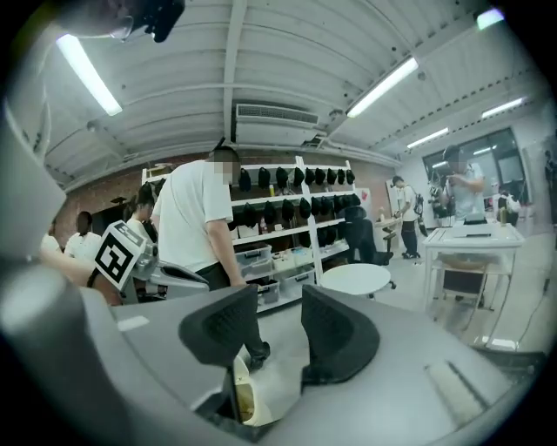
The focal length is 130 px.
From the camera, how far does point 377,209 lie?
3.08m

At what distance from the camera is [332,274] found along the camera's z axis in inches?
36.72

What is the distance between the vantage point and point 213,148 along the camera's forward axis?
1.85 meters

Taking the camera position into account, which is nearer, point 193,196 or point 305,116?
point 193,196

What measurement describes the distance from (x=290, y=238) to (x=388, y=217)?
327.0 centimetres

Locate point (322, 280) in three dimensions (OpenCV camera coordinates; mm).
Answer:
(305, 432, 885)

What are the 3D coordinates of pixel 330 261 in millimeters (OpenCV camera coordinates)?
(860, 707, 2135)

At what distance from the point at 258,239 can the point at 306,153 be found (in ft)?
6.75

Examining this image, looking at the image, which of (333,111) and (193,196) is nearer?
(193,196)

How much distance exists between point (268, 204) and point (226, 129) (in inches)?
56.02

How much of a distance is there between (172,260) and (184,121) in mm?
2119

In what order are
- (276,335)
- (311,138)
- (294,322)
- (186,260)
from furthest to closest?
1. (311,138)
2. (294,322)
3. (276,335)
4. (186,260)

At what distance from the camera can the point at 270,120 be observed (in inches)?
62.56

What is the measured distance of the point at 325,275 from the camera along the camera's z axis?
0.95 metres

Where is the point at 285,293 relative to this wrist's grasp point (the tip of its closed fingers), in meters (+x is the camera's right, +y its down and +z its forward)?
(0.070, 0.841, 1.374)

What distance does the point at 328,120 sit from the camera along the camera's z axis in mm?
2006

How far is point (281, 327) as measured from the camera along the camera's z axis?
46.38 inches

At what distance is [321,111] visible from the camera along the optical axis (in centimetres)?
175.7

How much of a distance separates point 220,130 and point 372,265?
2.78 m

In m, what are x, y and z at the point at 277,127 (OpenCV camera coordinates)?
(-0.053, -1.393, 1.704)

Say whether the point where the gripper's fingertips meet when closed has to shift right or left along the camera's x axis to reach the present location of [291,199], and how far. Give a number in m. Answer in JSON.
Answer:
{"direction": "right", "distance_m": 0.146}

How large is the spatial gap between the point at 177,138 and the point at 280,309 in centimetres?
315.5

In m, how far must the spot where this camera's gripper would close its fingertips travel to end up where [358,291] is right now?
0.77

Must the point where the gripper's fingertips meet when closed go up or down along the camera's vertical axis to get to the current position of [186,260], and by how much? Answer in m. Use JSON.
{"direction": "down", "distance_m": 0.134}

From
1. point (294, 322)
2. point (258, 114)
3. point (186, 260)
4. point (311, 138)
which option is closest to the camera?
point (186, 260)

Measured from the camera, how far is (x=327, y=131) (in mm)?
2203

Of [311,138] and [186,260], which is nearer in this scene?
[186,260]
